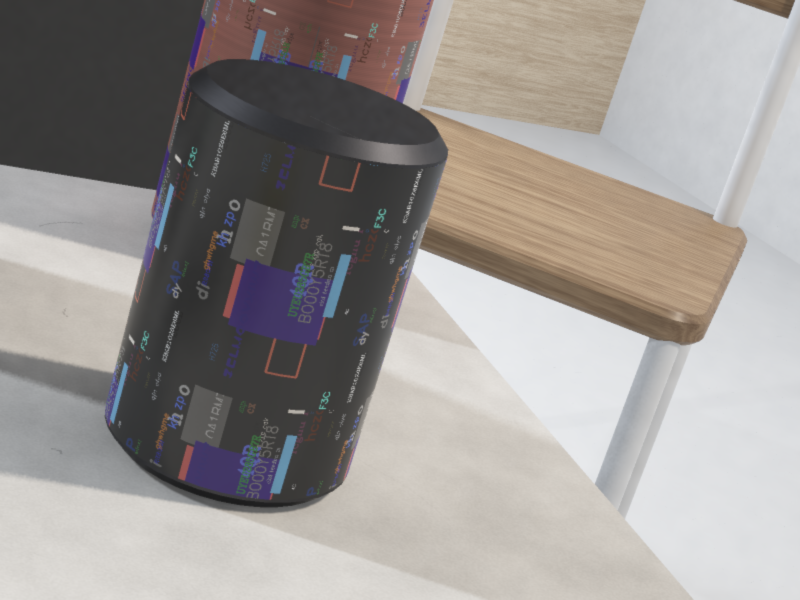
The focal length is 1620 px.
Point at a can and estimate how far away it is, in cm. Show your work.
Location: (271, 281)
Edge pixels: (216, 500), (329, 75)
Span in the image = sqrt((329 - 216)**2 + (500 - 75)**2) = 440 px
Physical span ~ 12.6 cm
Distance = focal length * physical span / span in the image = 1620 * 12.6 / 440 = 46.4 cm
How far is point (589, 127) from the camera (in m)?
4.268
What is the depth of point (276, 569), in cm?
42.5
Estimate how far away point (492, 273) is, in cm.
144.4
